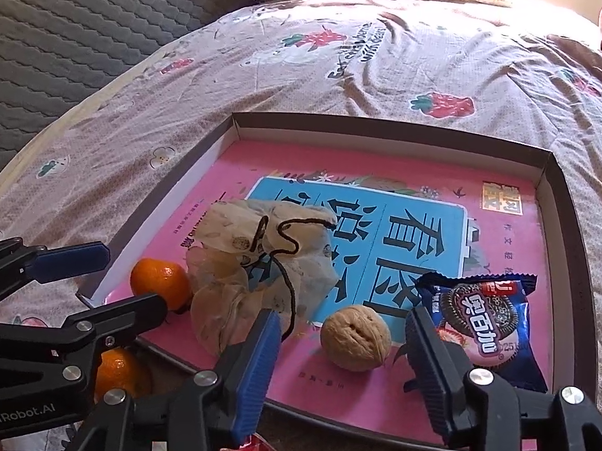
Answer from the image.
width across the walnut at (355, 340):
3.3 cm.
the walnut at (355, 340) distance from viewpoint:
13.8 cm.
